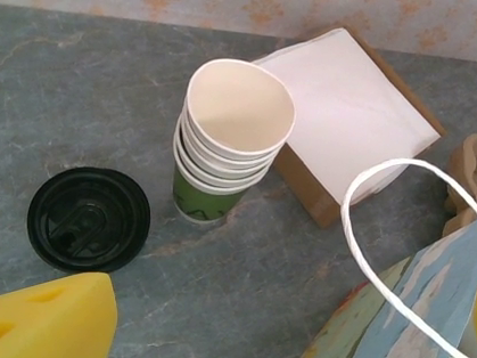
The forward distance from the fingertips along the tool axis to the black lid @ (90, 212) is 24.4 centimeters.
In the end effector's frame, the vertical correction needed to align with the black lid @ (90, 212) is 16.1 centimeters down.
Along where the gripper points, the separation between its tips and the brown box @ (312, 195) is 34.3 centimeters.
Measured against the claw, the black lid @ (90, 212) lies left.
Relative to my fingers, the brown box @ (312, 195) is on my right.
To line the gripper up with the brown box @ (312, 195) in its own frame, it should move 2.0 centimeters right and 20.9 centimeters down.
